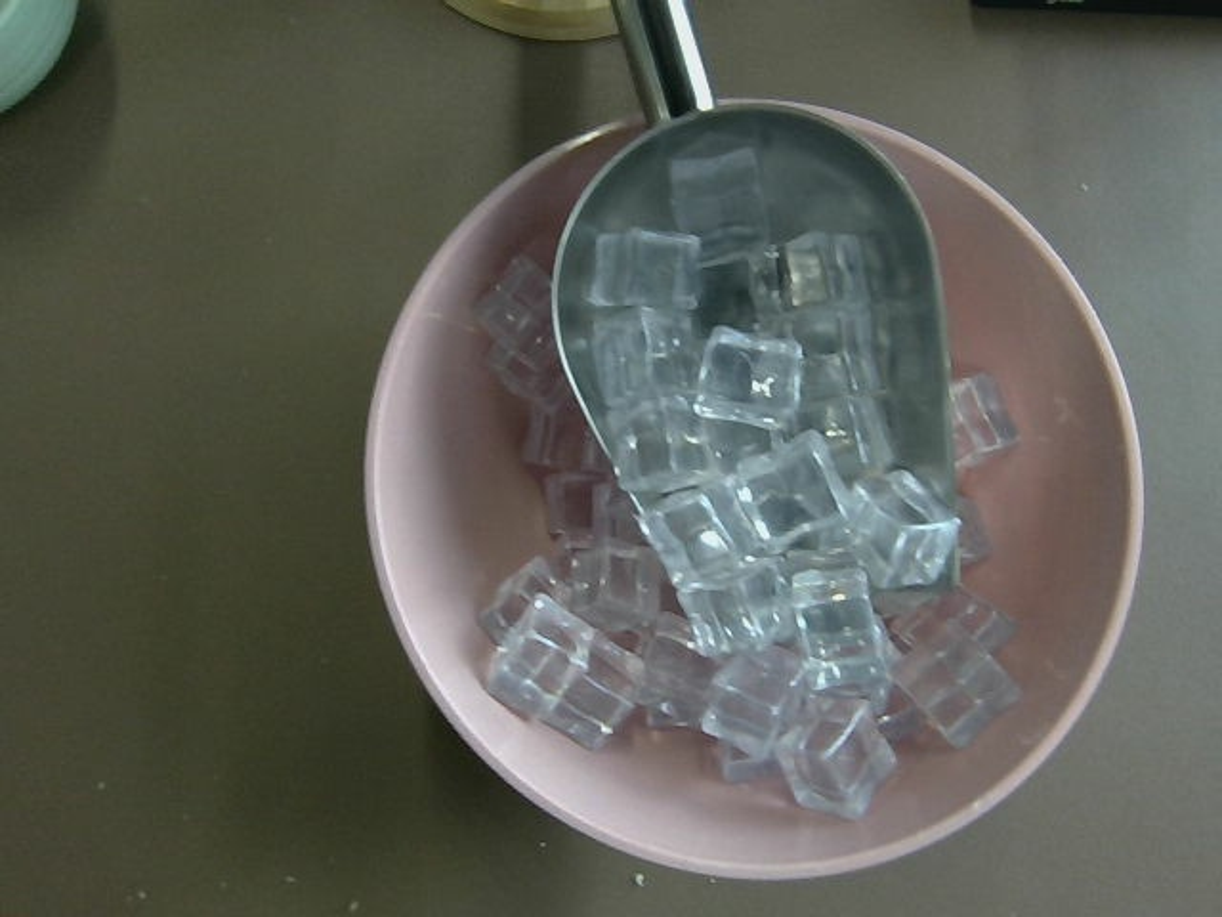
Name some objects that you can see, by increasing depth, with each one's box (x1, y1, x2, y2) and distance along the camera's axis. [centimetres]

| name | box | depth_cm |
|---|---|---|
| clear ice cube | [848, 470, 959, 588] | 22.6 |
| clear ice cube | [733, 432, 850, 554] | 22.8 |
| clear ice cube | [642, 481, 756, 586] | 23.3 |
| clear ice cube | [695, 327, 802, 430] | 23.3 |
| clear ice cube | [775, 699, 897, 820] | 23.3 |
| clear ice cube | [678, 560, 790, 655] | 23.4 |
| clear ice cube | [607, 395, 718, 493] | 23.4 |
| clear ice cube | [701, 646, 804, 757] | 23.6 |
| clear ice cube | [590, 227, 701, 309] | 24.0 |
| clear ice cube | [590, 308, 699, 407] | 24.0 |
| clear ice cube | [892, 615, 1022, 747] | 24.1 |
| clear ice cube | [670, 147, 769, 260] | 24.2 |
| clear ice cube | [485, 594, 596, 716] | 24.7 |
| clear ice cube | [640, 613, 718, 728] | 25.3 |
| clear ice cube | [540, 634, 643, 751] | 25.4 |
| clear ice cube | [569, 539, 664, 632] | 25.7 |
| pink bowl | [367, 109, 1142, 879] | 26.9 |
| clear ice cube | [949, 373, 1018, 470] | 27.1 |
| light green bowl | [0, 0, 78, 113] | 30.5 |

